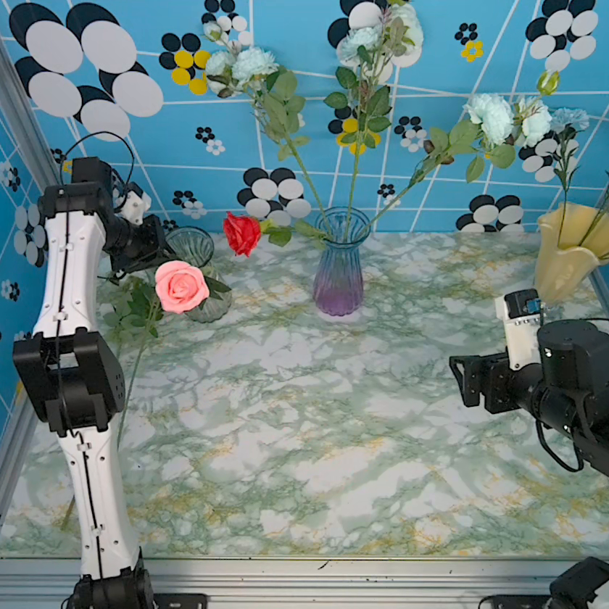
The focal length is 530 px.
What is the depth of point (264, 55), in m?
0.86
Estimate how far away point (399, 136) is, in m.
1.07
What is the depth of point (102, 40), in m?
0.91
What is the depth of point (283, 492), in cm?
87.2
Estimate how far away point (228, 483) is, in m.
0.89
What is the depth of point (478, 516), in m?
0.85
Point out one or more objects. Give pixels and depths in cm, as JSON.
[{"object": "purple blue glass vase", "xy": [340, 277], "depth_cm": 107.7}, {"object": "yellow fluted glass vase", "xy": [571, 240], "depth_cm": 100.1}, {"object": "red rose stem", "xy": [283, 235], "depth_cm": 88.4}, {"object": "white blue flower bunch", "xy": [492, 127], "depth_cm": 75.2}]
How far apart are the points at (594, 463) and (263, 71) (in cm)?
70.6
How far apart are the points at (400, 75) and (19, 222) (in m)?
0.78
